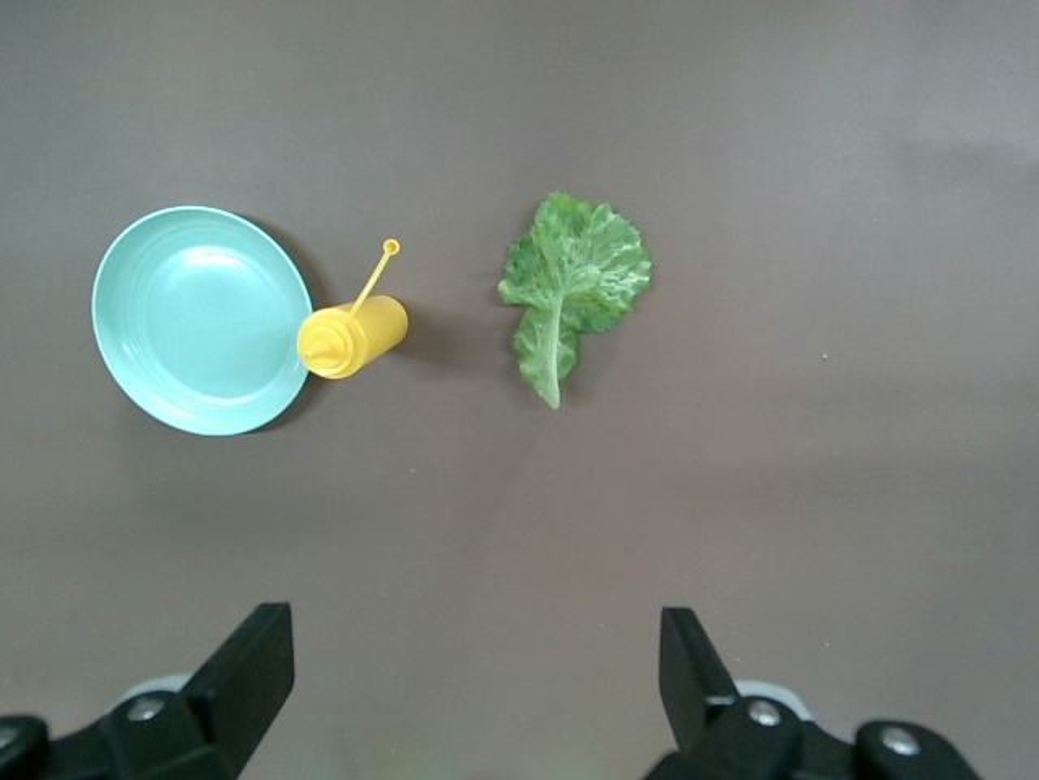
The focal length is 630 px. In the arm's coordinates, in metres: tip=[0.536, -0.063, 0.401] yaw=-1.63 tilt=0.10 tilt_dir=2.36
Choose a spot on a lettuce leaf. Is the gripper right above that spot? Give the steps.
Lettuce leaf: at (569, 285)
Where the gripper would land: (535, 380)
Offset right in the picture ≈ 0.028 m
Offset up in the picture ≈ 0.078 m
Picture right, in the arm's axes = (cos(yaw), sin(yaw)) = (cos(-1.63), sin(-1.63)) = (-0.059, -0.998)
Picture up, in the arm's axes = (-sin(yaw), cos(yaw)) = (0.998, -0.059)
Move = offset right × picture right + offset up × picture up = 0.028 × (-0.059, -0.998) + 0.078 × (0.998, -0.059) = (0.076, -0.033) m
New position = tip + move = (0.536, -0.063) + (0.076, -0.033) = (0.612, -0.096) m
Distance to move = √(0.076² + (-0.033)²) = 0.083 m
Lined up (within 0.02 m)? 0.083 ≥ 0.02, so no
